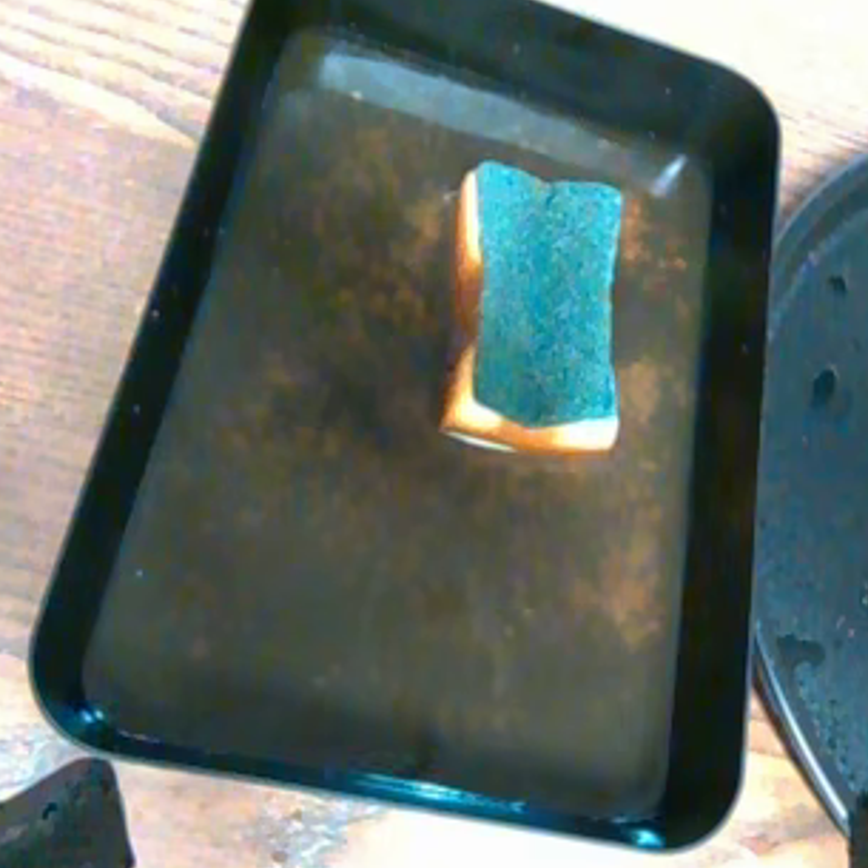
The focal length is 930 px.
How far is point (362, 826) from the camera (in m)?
0.258
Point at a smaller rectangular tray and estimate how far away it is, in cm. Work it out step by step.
Pixel: (342, 599)
Edge pixels: (137, 338), (759, 447)
Span in the image = √((759 - 137)² + (447 - 338)²) = 631 px
Real span ≈ 18.8 cm
Depth = focal length × real span / span in the image = 930 × 18.8 / 631 = 27.7 cm
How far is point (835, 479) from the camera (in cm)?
33.4
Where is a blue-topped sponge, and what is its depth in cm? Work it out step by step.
Pixel: (542, 297)
Edge pixels: (460, 304), (614, 315)
Span in the image = √((614 - 460)² + (315 - 304)²) = 154 px
Real span ≈ 4.9 cm
Depth = focal length × real span / span in the image = 930 × 4.9 / 154 = 29.6 cm
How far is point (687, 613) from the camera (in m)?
0.298
